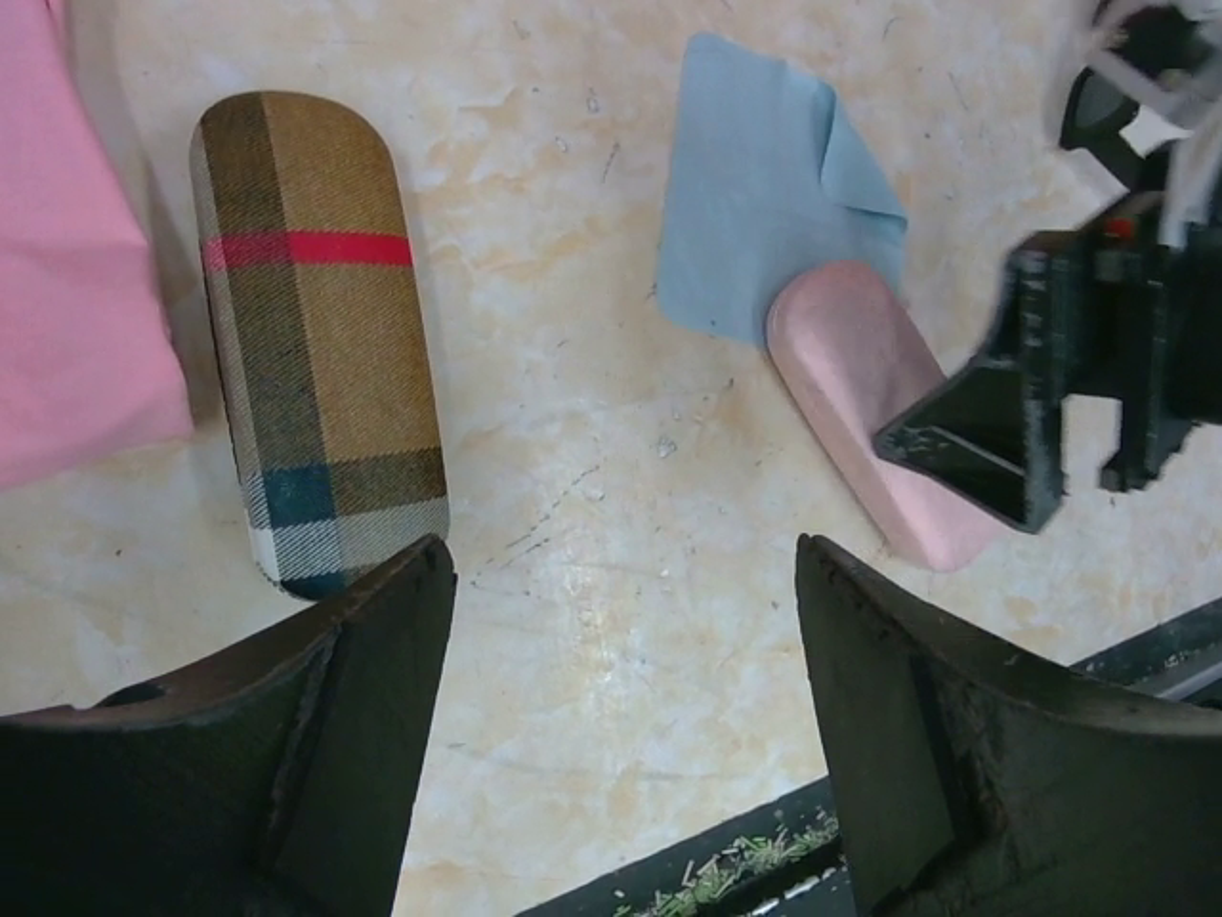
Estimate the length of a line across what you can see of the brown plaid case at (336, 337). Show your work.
Actual size ≈ 6.0 cm
Edge pixels: (219, 356), (420, 325)
Apparent size = √((420 − 219)² + (356 − 325)²) = 203 px
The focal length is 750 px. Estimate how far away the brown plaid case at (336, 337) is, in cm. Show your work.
Distance = focal length × actual size ÷ apparent size = 750 × 6.0 ÷ 203 = 22.2 cm
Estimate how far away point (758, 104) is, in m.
0.34
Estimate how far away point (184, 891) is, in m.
0.06
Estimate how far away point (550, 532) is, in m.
0.29
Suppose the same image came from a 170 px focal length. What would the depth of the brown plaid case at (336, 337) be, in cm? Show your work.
Distance = focal length × actual size ÷ apparent size = 170 × 6.0 ÷ 203 = 5.0 cm
